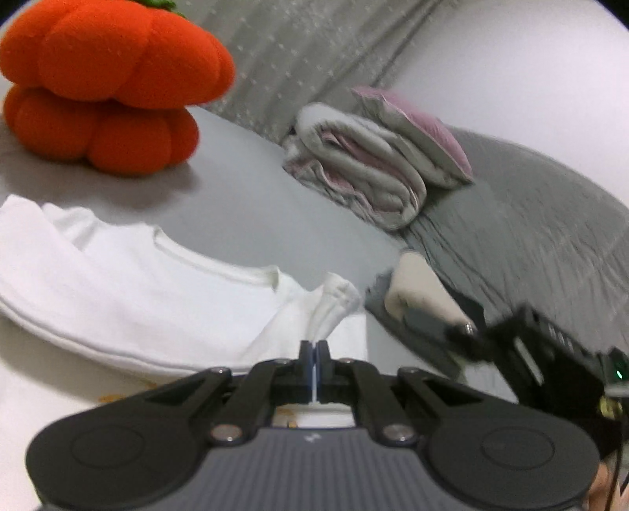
Question: How much extra distance from the camera does the spot at pixel column 314, row 55 have compared with the orange pumpkin plush at column 106, row 79? Tell me briefly.
Answer: Estimated 1594 millimetres.

Question: Estimate the extra distance from the camera to the pink pillow at column 413, row 130 compared with the white sweatshirt at column 118, row 283. Tell me briefly.
Answer: Close to 664 millimetres.

Question: Does the rolled quilt at column 362, row 157 lie beyond 2000 millimetres of the camera? True or false?
Answer: false

Question: Say which is more distant from the camera: the spot at pixel column 142, row 242 or the spot at pixel column 436, row 184. Tell me briefly.
Answer: Looks like the spot at pixel column 436, row 184.

